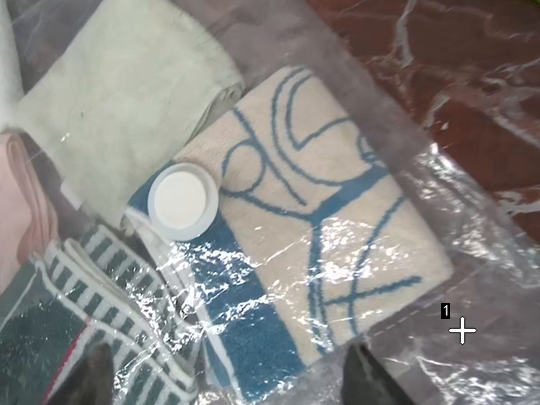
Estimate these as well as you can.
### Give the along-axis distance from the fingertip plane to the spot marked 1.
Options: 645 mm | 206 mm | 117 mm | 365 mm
117 mm

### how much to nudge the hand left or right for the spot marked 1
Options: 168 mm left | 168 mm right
168 mm right

